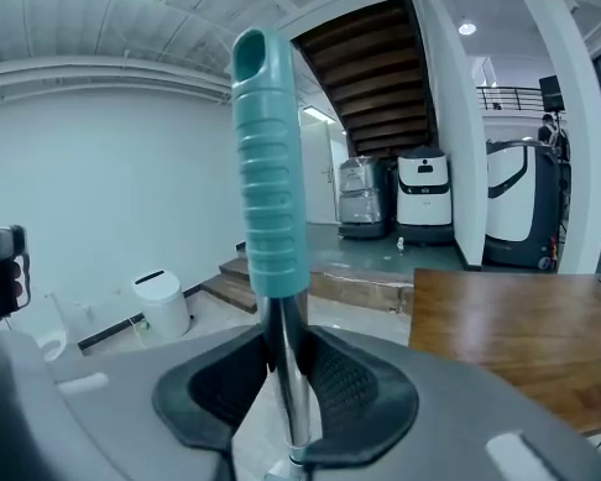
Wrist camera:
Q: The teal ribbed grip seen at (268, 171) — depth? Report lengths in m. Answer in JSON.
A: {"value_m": 0.07}
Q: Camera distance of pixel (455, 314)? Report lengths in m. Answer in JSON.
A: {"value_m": 0.40}
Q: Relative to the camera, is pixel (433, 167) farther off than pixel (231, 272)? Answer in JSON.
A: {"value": false}
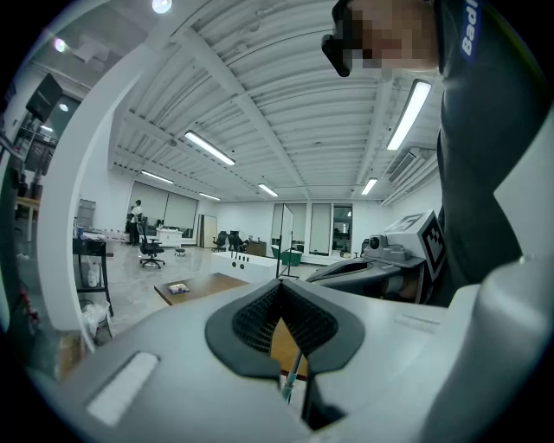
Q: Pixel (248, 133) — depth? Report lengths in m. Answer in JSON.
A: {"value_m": 2.09}
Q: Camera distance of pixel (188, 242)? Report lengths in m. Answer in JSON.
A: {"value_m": 5.14}
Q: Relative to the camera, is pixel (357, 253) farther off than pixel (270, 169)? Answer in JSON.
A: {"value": true}
